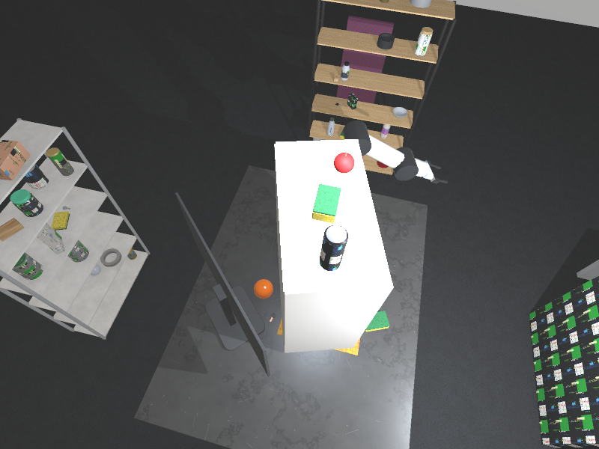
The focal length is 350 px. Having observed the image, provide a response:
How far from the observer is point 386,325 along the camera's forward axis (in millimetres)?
1358

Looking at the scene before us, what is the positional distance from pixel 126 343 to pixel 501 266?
2482 millimetres

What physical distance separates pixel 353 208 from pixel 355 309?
0.902 feet

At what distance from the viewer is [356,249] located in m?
0.896

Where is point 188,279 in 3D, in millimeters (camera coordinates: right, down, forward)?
(-728, 360, 2308)

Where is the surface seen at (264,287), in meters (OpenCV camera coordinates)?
(-0.136, 0.248, 1.381)

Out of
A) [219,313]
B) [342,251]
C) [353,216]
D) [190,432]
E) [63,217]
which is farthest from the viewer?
[63,217]

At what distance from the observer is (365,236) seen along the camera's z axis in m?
0.918

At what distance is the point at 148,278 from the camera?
2304mm

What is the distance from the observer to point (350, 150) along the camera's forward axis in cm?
108.5

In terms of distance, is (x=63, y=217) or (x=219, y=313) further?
(x=63, y=217)

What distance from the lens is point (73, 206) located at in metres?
1.782

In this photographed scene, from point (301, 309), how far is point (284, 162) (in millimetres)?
427

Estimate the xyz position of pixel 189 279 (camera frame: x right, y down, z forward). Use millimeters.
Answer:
(-723, 360, 2309)

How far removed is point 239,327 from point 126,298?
1.226 m

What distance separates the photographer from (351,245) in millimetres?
901

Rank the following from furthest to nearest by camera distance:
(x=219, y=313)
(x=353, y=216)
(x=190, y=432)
(x=219, y=313) > (x=190, y=432) > (x=353, y=216)

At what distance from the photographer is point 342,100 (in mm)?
2576

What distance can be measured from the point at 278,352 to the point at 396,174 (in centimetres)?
84.3

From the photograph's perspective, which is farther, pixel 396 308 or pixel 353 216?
pixel 396 308

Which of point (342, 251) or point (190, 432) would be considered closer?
point (342, 251)

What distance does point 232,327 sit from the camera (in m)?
1.352

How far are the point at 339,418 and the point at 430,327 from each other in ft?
3.940
